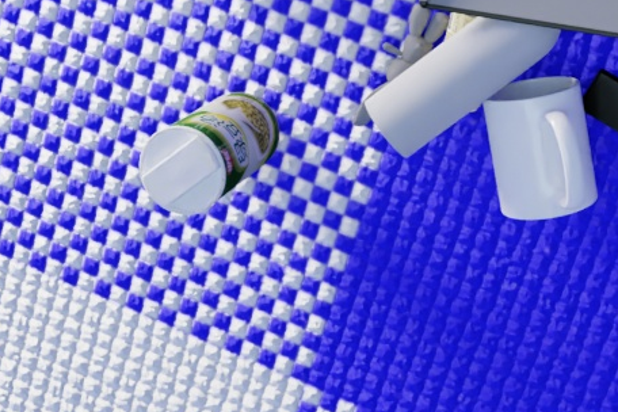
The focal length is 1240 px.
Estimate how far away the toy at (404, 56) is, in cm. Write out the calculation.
Endpoints: (435, 11), (360, 125)
True size ≈ 10.6 cm
Size in pixels = √((435 − 360)² + (125 − 11)²) = 136 px
Depth = focal length × true size ÷ size in pixels = 1240 × 10.6 ÷ 136 = 96.6 cm
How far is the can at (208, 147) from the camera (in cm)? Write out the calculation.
Endpoints: (149, 198), (267, 105)
True size ≈ 11.6 cm
Size in pixels = √((267 − 149)² + (198 − 105)²) = 150 px
Depth = focal length × true size ÷ size in pixels = 1240 × 11.6 ÷ 150 = 95.9 cm
